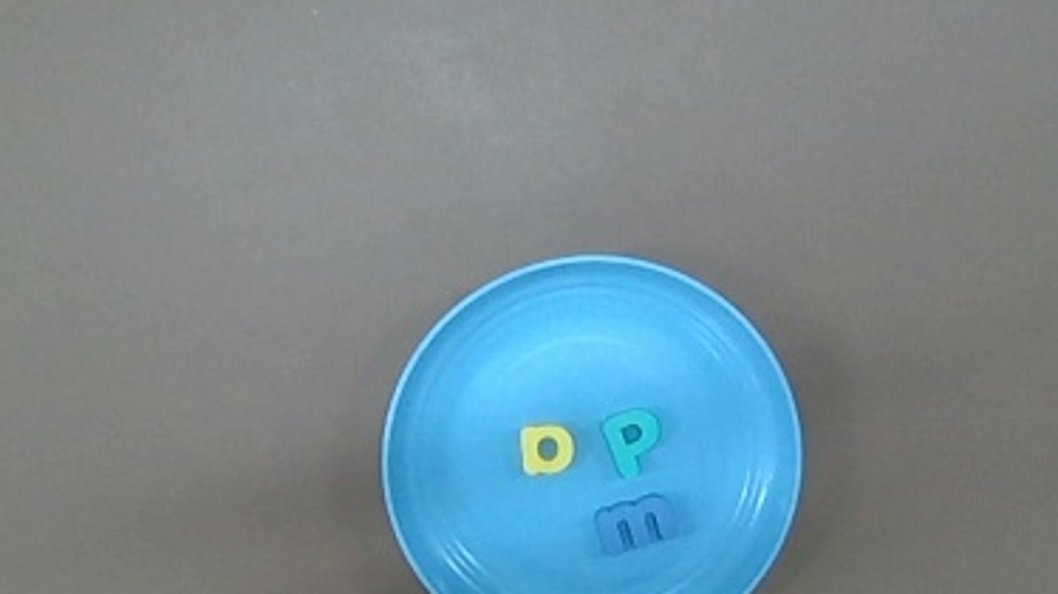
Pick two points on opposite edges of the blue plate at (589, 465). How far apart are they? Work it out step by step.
Physical span ≈ 19.6 cm
Opposite edges: (383, 461), (799, 461)
Span in the image = 799 - 383 = 416 px
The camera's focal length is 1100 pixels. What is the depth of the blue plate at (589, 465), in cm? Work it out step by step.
Depth = focal length * physical span / span in the image = 1100 * 19.6 / 416 = 51.8 cm
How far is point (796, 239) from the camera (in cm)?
52.3
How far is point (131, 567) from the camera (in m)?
0.549
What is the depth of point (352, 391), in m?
0.535
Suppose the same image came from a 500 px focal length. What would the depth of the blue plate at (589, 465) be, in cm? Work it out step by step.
Depth = focal length * physical span / span in the image = 500 * 19.6 / 416 = 23.6 cm
